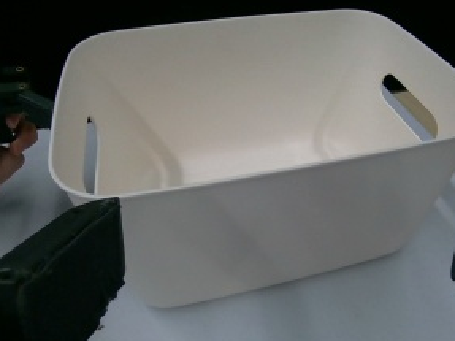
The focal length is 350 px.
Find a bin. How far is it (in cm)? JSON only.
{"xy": [251, 137], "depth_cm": 38.7}
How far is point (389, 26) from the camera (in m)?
0.308
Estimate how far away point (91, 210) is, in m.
0.076
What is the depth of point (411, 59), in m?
0.287
